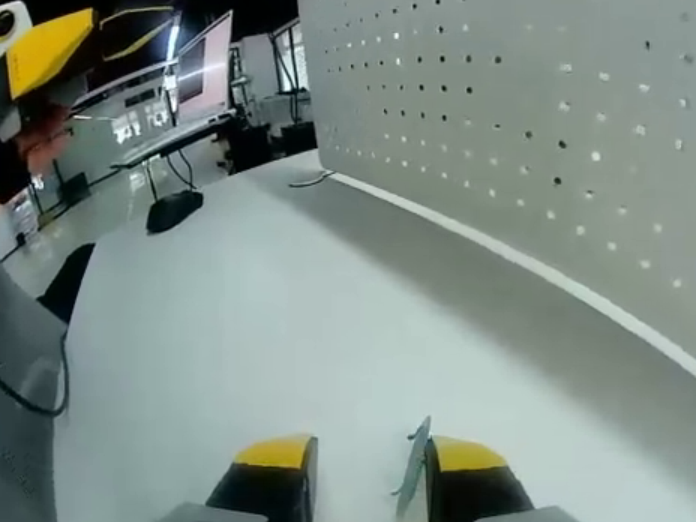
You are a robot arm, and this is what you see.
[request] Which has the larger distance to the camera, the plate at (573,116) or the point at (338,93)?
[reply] That would be the point at (338,93).
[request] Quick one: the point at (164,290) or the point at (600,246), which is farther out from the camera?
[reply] The point at (164,290) is the farther one.
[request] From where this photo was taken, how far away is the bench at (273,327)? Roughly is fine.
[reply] About 20 cm.
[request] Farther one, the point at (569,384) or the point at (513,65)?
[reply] It's the point at (513,65).
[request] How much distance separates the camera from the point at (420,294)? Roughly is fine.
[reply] Around 21 cm.
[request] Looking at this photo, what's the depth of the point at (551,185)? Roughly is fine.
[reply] It's roughly 18 cm from the lens.
